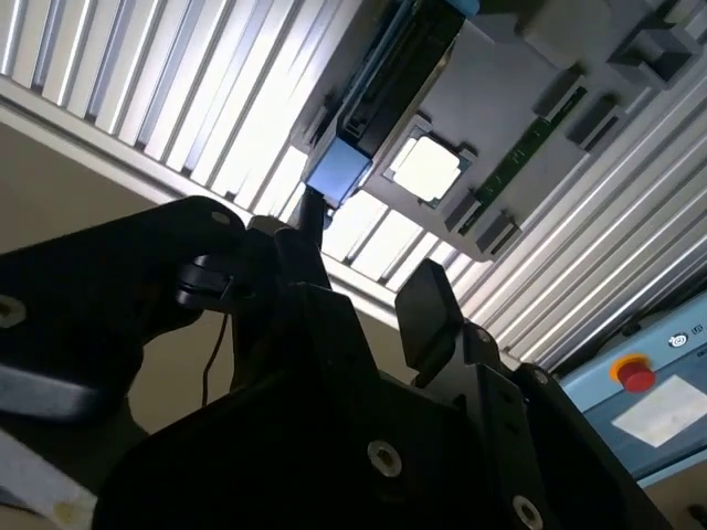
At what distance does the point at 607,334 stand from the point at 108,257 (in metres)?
0.487

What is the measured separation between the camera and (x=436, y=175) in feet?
1.117

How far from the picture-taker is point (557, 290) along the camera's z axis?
42.1cm

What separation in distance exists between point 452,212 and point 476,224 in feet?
0.090

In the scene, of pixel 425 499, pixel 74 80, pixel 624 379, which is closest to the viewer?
pixel 425 499

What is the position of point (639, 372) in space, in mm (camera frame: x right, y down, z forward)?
(263, 100, 397)

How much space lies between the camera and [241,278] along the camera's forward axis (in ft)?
0.330

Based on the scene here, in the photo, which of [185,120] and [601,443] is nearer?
[601,443]

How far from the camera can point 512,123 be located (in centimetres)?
33.4

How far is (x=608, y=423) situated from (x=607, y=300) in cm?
14.1

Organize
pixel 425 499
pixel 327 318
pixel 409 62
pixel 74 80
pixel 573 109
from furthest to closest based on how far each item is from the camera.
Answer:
pixel 74 80, pixel 573 109, pixel 409 62, pixel 327 318, pixel 425 499

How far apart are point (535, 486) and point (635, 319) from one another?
446 millimetres

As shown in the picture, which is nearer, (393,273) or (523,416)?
(523,416)

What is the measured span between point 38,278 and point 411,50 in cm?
16.0

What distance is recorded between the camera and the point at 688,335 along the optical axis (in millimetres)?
400

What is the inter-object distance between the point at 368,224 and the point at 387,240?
0.90 inches

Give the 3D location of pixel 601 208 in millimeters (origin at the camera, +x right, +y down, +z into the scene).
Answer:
(217, -49, 378)

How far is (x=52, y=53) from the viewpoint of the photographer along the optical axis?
0.316 metres

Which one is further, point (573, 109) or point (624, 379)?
point (624, 379)

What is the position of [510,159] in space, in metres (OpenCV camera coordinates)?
(0.123, -0.081, 0.338)

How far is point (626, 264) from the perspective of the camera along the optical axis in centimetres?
40.6

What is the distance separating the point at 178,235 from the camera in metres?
0.095

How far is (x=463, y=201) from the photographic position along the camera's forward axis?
35.9 cm
